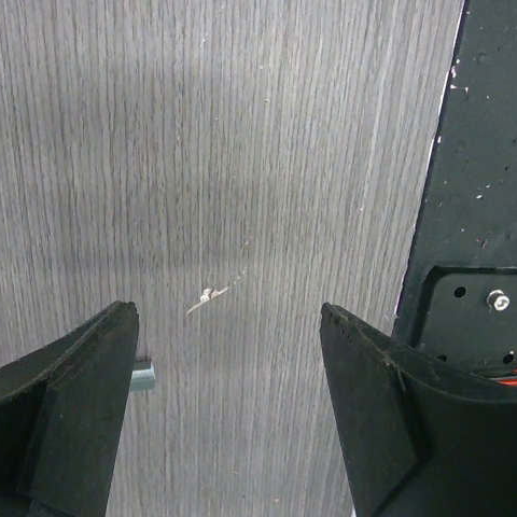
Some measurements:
Fingertips: closer than 10cm to the black block at <478, 323>? Return JSON. -> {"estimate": false}
Fingertips: closer than 40cm to the silver screw at <500, 303>? Return JSON. -> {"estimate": true}
